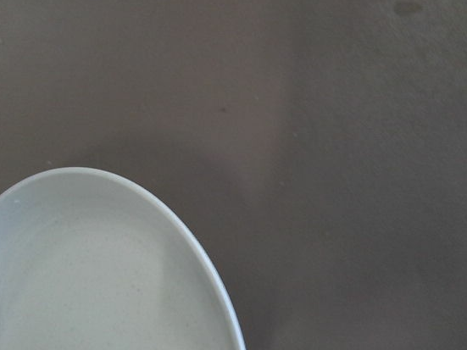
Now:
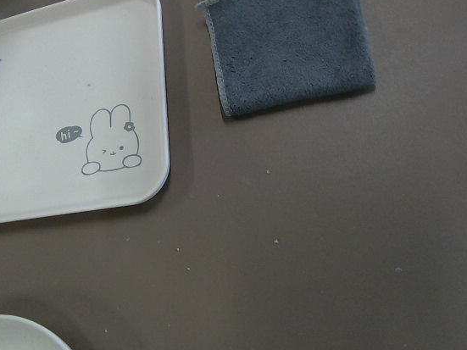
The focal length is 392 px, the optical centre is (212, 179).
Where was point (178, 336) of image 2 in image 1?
out of view
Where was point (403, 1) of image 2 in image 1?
out of view
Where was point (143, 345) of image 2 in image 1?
out of view
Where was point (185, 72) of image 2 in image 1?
out of view
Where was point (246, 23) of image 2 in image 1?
out of view
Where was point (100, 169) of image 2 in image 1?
out of view
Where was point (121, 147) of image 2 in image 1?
out of view
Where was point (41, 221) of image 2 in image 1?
out of view
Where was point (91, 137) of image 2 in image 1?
out of view
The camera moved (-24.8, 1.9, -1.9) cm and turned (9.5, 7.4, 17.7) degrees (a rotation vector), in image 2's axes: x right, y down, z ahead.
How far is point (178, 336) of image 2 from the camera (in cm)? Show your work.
Same point in image 1: out of view, so can't triangulate
Estimated depth ~ 30.3 cm
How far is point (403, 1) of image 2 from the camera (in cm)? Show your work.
Same point in image 1: out of view, so can't triangulate
Estimated depth ~ 31.5 cm
